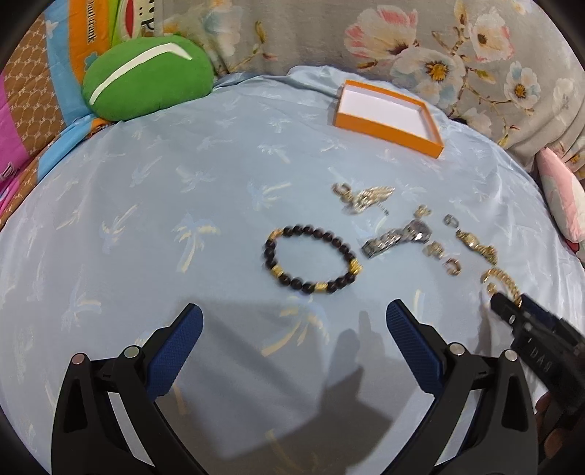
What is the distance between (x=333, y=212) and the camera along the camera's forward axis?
200 millimetres

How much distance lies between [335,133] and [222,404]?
37.0 centimetres

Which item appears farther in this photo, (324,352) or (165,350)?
(324,352)

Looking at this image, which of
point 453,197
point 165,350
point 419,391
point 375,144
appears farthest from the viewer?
point 375,144

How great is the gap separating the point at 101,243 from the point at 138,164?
129mm

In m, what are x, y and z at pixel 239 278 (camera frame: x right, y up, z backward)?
(-0.036, -0.028, -0.147)

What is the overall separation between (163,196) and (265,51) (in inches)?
20.45

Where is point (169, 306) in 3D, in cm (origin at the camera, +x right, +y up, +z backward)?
(-8.0, -4.5, -12.6)

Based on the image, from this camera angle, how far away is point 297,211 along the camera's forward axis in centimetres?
19.6

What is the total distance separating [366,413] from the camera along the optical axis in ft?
0.308

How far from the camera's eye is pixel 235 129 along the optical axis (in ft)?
1.003

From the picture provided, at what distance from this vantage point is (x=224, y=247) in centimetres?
16.2

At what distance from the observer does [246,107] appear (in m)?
0.367

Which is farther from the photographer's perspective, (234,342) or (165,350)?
(234,342)

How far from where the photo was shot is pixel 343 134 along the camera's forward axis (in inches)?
13.17

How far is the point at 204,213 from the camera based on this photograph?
0.598ft

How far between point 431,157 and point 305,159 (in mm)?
259
